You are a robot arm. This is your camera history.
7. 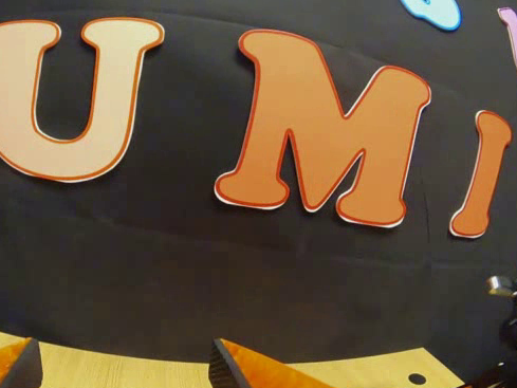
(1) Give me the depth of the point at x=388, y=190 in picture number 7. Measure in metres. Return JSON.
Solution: {"value_m": 0.572}
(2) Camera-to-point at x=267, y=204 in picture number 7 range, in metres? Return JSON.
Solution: {"value_m": 0.558}
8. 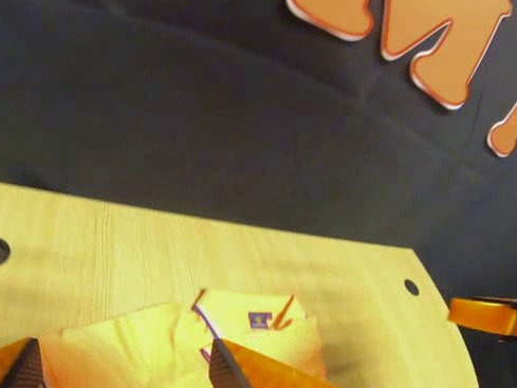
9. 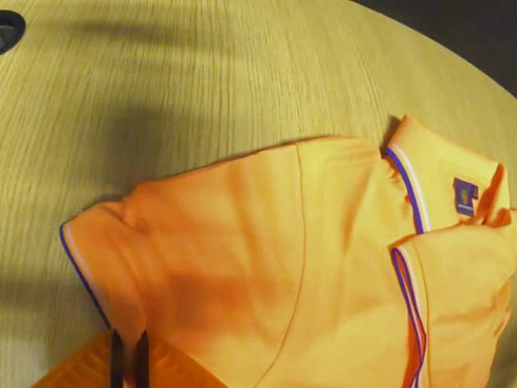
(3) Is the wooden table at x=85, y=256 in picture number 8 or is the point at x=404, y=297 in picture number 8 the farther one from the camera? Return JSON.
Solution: {"value": "point at x=404, y=297 in picture number 8"}
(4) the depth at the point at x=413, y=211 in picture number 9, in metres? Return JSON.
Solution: {"value_m": 0.216}
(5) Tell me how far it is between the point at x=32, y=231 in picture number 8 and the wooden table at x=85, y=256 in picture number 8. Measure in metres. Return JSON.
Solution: {"value_m": 0.092}
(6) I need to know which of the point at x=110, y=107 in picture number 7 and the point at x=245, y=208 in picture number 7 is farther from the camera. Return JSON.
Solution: {"value": "point at x=245, y=208 in picture number 7"}
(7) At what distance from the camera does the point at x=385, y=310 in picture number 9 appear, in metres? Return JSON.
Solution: {"value_m": 0.190}
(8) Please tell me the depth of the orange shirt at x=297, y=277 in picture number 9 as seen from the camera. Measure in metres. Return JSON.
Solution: {"value_m": 0.173}
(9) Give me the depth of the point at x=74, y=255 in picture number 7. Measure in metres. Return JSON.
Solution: {"value_m": 0.529}
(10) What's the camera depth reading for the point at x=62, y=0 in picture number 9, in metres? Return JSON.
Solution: {"value_m": 0.176}
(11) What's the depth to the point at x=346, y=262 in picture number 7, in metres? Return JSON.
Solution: {"value_m": 0.624}
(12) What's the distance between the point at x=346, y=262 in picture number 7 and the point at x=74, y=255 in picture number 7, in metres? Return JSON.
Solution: {"value_m": 0.506}
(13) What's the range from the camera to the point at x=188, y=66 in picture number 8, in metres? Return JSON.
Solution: {"value_m": 0.386}
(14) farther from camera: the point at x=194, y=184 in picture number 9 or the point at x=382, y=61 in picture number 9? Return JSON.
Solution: {"value": "point at x=382, y=61 in picture number 9"}
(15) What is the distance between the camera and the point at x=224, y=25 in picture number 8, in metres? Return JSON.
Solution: {"value_m": 0.357}
